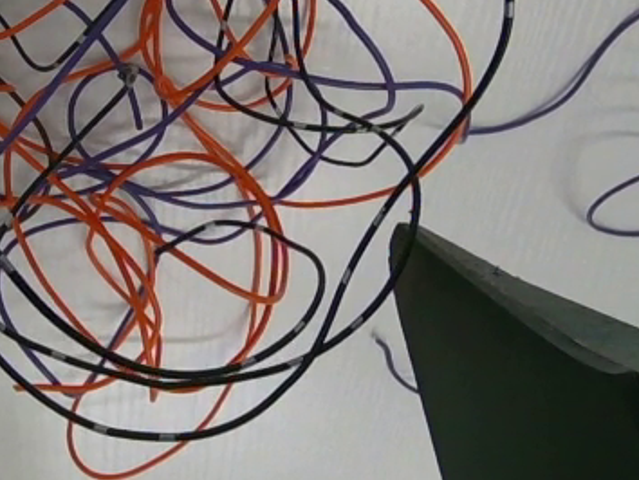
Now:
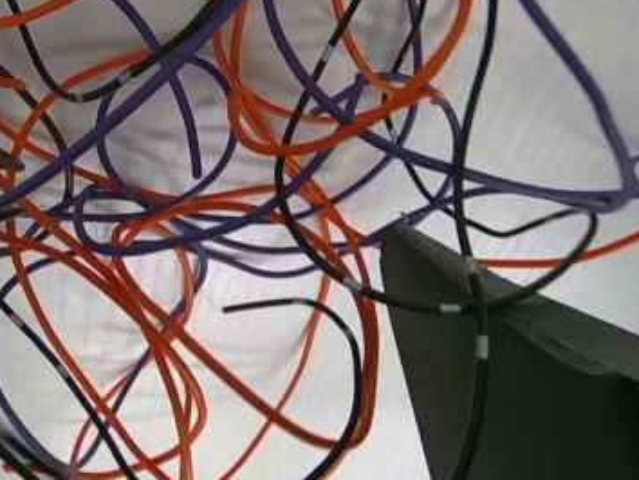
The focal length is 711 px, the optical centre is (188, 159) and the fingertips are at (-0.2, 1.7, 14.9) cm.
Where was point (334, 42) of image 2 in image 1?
[219, 34]
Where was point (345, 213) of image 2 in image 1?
[257, 178]
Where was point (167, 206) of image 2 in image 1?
[124, 171]
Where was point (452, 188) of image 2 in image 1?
[323, 139]
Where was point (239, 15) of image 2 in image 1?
[155, 22]
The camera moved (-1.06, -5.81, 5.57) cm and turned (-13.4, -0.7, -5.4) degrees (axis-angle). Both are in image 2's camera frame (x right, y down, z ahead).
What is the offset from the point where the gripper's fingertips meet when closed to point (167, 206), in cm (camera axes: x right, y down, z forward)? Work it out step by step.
In image 1: (124, 171)
Lens distortion: small
With the camera's turn undone = (124, 171) rotated by (13.4, 0.7, 5.4) degrees = (138, -3)
Parallax in y = -3 - 206 = -209 px
Pixels from centre = -3 - 159 = -162 px
Depth = (focal length × move down - pixels from centre × move ahead) / parallax = (711 × (-5.81) - (-162) × 5.57) / (-209) = (-4130.91 - (-902.34)) / (-209) = -3228.57 / (-209) = 15.4 cm
Right of the camera = (x - centre x) × depth / focal length = (167 - 188) × 15.4 / 711 = -0.5 cm
Down from the camera = (y - centre y) × depth / focal length = (206 - 159) × 15.4 / 711 = 1.0 cm
Offset = (right, down, depth) - fingertips = (-0.5, 1.0, 15.4) - (-0.2, 1.7, 14.9) = (-0.3, -0.7, 0.5) cm
Between the fingers? maybe
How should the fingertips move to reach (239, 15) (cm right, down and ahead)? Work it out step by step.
In image 1: (155, 22)
Lens distortion: small
With the camera's turn undone = (155, 22) rotated by (13.4, 0.7, 5.4) degrees = (184, -164)
Parallax in y = -164 - 15 = -179 px
Pixels from centre = -164 - 159 = -323 px
Depth = (focal length × move down - pixels from centre × move ahead) / parallax = (711 × (-5.81) - (-323) × 5.57) / (-179) = (-4130.91 - (-1799.11)) / (-179) = -2331.8 / (-179) = 13.0 cm
Right of the camera = (x - centre x) × depth / focal length = (239 - 188) × 13.0 / 711 = 0.9 cm
Down from the camera = (y - centre y) × depth / focal length = (15 - 159) × 13.0 / 711 = -2.6 cm
Offset = (right, down, depth) - fingertips = (0.9, -2.6, 13.0) - (-0.2, 1.7, 14.9) = (1.1, -4.3, -1.9) cm
Between the fingers? no
